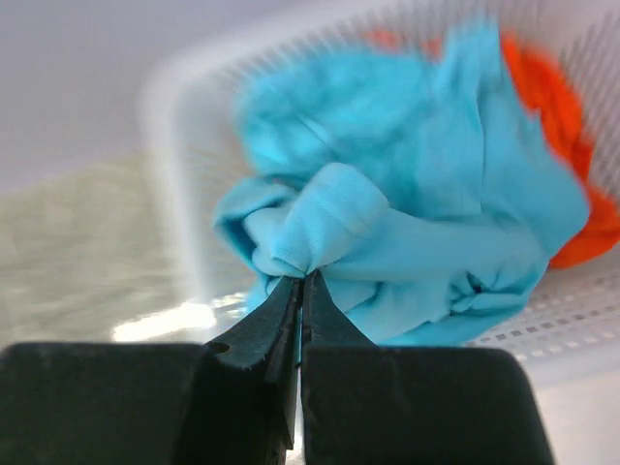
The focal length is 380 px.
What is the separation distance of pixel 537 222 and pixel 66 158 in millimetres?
430

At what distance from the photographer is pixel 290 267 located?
0.472 feet

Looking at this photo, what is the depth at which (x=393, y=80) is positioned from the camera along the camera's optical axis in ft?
0.939

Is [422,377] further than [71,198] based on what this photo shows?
No

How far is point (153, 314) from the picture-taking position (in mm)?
370

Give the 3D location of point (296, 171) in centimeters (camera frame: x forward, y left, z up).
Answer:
(28.8, 1.6, 4.4)

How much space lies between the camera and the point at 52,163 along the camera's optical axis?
38.4 centimetres

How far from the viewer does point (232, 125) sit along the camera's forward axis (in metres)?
0.321

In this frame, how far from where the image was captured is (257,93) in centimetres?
27.8

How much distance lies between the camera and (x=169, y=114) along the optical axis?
0.888ft

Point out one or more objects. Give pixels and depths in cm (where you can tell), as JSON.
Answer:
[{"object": "orange t-shirt", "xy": [552, 107], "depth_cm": 30.2}, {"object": "crumpled teal t-shirt", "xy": [407, 223]}]

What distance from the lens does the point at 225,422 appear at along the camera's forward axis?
4.3 cm

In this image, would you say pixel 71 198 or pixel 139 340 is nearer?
pixel 139 340

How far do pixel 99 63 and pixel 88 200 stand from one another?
135 millimetres

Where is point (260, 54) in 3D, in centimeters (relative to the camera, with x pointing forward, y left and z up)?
(26.7, 4.1, 12.4)

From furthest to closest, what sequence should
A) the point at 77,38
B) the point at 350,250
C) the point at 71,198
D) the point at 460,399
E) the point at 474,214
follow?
the point at 71,198 → the point at 77,38 → the point at 474,214 → the point at 350,250 → the point at 460,399

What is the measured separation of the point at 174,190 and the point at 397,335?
0.841ft

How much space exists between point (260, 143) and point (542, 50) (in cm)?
25.1
